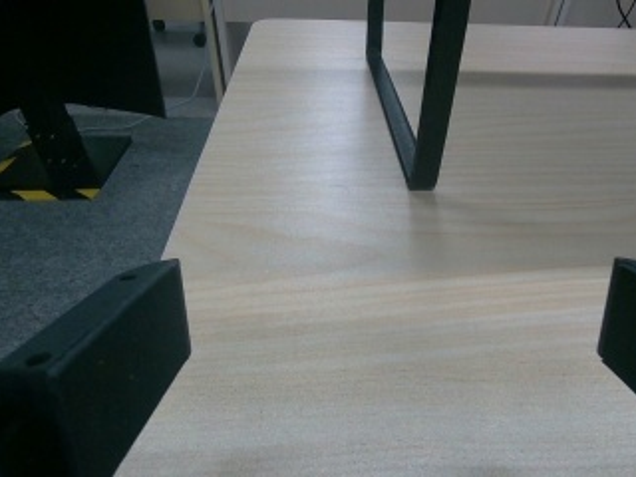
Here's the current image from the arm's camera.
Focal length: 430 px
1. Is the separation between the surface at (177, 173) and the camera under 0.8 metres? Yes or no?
No
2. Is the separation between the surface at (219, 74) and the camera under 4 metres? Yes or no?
Yes
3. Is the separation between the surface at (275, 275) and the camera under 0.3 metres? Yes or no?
Yes
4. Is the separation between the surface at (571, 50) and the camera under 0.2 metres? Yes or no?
No
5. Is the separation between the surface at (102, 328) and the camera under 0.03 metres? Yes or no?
No
